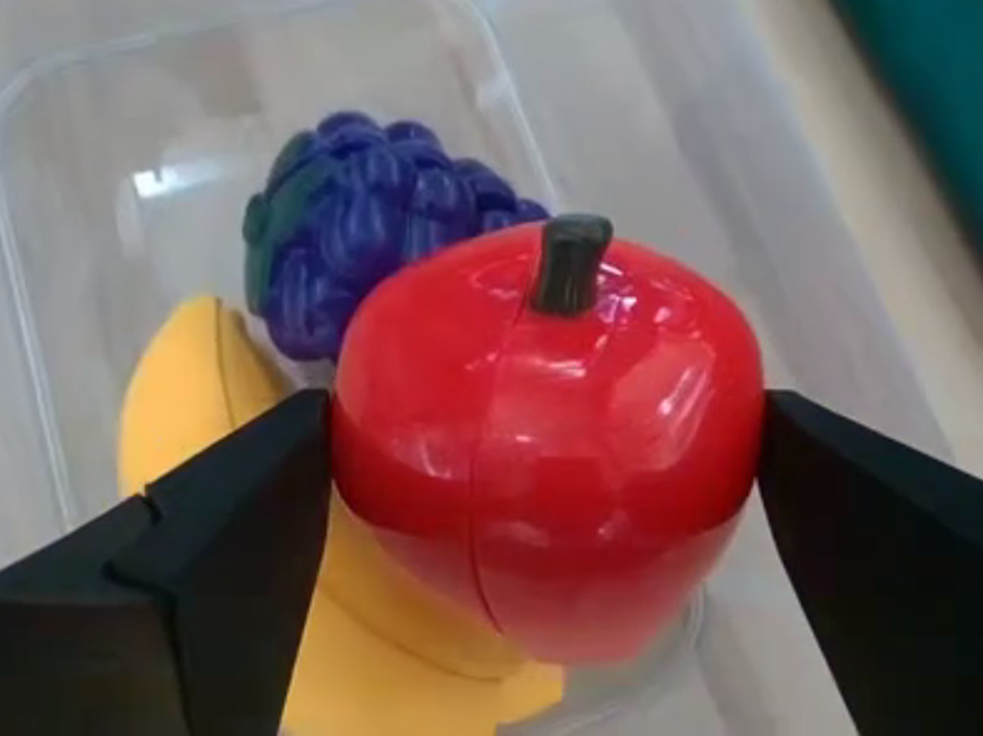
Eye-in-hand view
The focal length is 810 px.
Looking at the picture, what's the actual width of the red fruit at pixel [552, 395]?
5.3 cm
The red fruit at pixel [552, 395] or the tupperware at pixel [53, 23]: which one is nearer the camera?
the red fruit
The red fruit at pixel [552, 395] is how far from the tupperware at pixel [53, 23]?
16.3 cm
